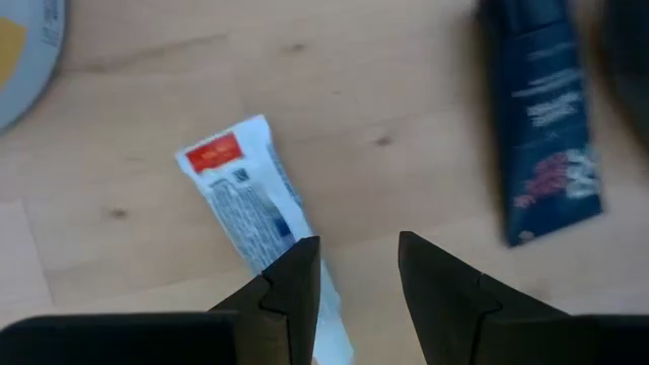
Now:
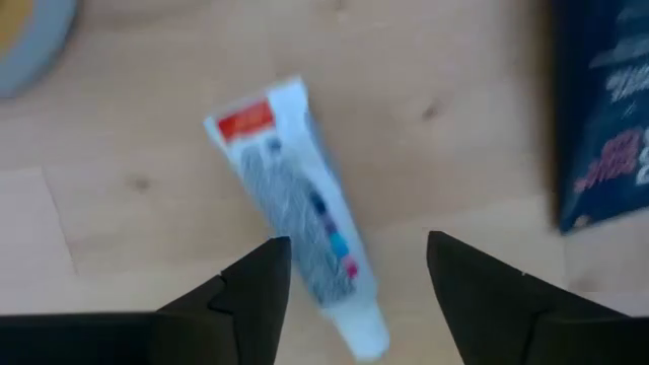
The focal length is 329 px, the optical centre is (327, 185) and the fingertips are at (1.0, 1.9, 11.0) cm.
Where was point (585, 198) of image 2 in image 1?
[528, 213]
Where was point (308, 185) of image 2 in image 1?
[273, 209]
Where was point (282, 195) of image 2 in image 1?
[249, 219]
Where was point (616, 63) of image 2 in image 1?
[536, 93]
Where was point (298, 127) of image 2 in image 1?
[263, 156]
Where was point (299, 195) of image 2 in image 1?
[265, 219]
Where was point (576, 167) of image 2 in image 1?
[514, 185]
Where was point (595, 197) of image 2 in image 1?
[536, 212]
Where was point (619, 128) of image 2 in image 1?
[547, 150]
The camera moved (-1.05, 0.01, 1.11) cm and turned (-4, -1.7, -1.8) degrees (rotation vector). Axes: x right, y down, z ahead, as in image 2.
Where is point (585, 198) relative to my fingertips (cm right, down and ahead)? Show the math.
Same point in image 1: (528, 213)
Lens distortion: small
Without the rotation = (528, 213) rotated by (4, 1.7, 1.8) degrees = (540, 197)
Parallax in x = 540 − 585 = -45 px
Pixels from centre = 540 − 327 = 213 px
Depth = (focal length × move right − pixels from centre × move ahead) / parallax = (329 × (-1.05) − 213 × 1.11) / (-45) = (-345.45 − 236.43) / (-45) = -581.88 / (-45) = 12.9 cm
Right of the camera ≈ 10.3 cm
Down from the camera ≈ 0.5 cm
Offset = (right, down, depth) − fingertips = (10.3, 0.5, 12.9) − (1.0, 1.9, 11.0) = (9.3, -1.4, 1.9) cm
Between the fingers? no
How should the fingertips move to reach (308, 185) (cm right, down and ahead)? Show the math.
Same point in image 1: (273, 209)
Lens distortion: small
Without the rotation = (273, 209) rotated by (4, 1.7, 1.8) degrees = (283, 184)
Parallax in x = 283 − 308 = -25 px
Pixels from centre = 283 − 327 = -44 px
Depth = (focal length × move right − pixels from centre × move ahead) / parallax = (329 × (-1.05) − (-44) × 1.11) / (-25) = (-345.45 − (-48.84)) / (-25) = -296.61 / (-25) = 11.9 cm
Right of the camera = (x − centre x) × depth / focal length = (308 − 327) × 11.9 / 329 = -0.7 cm
Down from the camera = (y − centre y) × depth / focal length = (185 − 185) × 11.9 / 329 = 0.0 cm
Offset = (right, down, depth) − fingertips = (-0.7, 0.0, 11.9) − (1.0, 1.9, 11.0) = (-1.7, -1.9, 0.9) cm
Between the fingers? maybe
